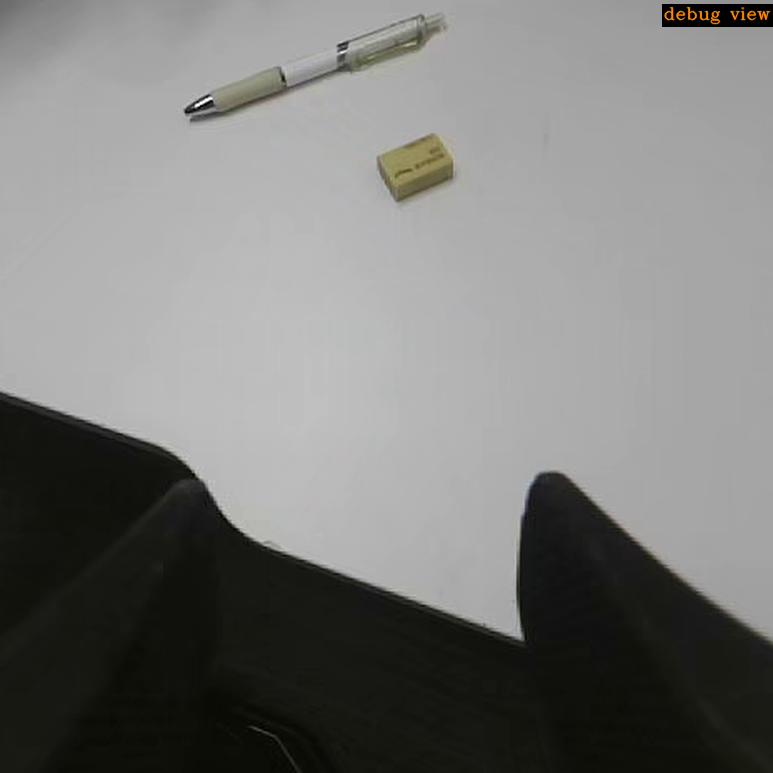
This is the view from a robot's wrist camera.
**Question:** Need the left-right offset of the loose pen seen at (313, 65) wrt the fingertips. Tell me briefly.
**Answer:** My estimate is 2.3 centimetres left.

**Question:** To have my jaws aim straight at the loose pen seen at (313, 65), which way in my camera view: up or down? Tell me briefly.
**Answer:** Shift up.

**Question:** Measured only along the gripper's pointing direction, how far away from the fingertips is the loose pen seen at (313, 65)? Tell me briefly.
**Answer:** 35.3 centimetres.

